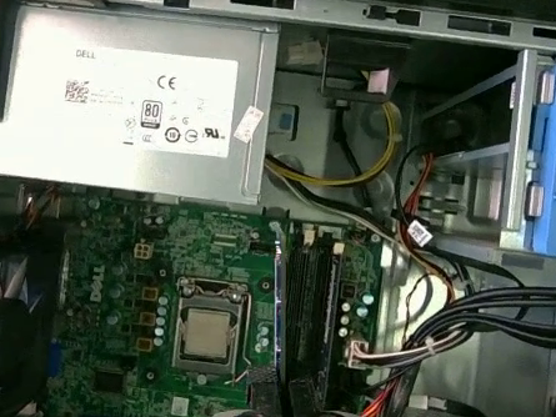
**Depth of pixel (427, 254) from the viewer?**
34.6 centimeters

**Along the viewing direction, how far away is pixel (354, 175)?**
36.8 centimeters

**I'm checking: pixel (527, 95) further than 9 centimeters from the camera? Answer yes or no.**
yes

**Looking at this photo, would you say pixel (68, 376) is nearer to the camera than pixel (495, 14)? Answer yes or no.**
no

**Would you say pixel (555, 137) lies more than 36 centimeters from where the camera is? Answer yes or no.**
no

**how far away is pixel (84, 51) from the camera in this shot**
21.1 centimeters

